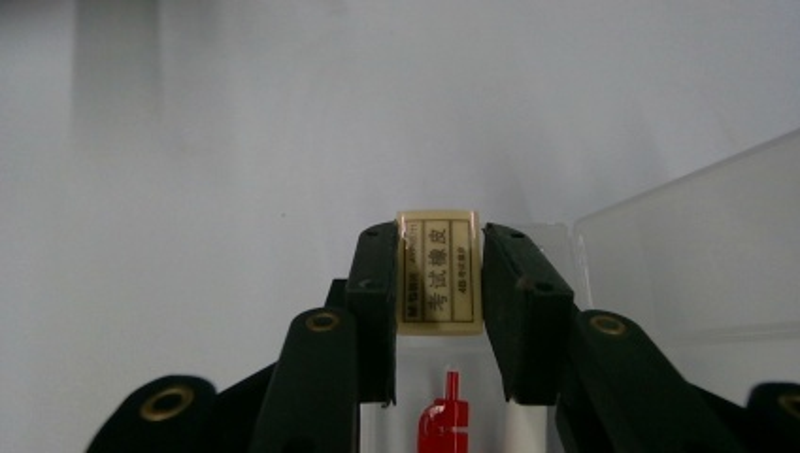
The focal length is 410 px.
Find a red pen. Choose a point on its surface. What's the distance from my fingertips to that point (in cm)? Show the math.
Where the fingertips would meet: at (431, 250), depth ≈ 11.2 cm
Red pen: at (446, 416), depth ≈ 13.1 cm
Ahead = object depth - fingertip depth = 13.1 - 11.2 = 1.9 cm
Right of the fingertips ≈ 0.6 cm
Down from the fingertips ≈ 5.5 cm
Distance = √(ahead² + right² + down²) = √(1.9² + 0.6² + 5.5²) = 5.8 cm
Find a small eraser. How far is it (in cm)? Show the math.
Location: (440, 306)
Opposite edges: (439, 212), (439, 335)
Size in pixels = 335 - 212 = 123 px
Actual size ≈ 2.7 cm
Depth = focal length × actual size / size in pixels = 410 × 2.7 / 123 = 9.0 cm
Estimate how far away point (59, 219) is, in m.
0.17
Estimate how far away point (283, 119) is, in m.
0.18
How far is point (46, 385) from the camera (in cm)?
14.6
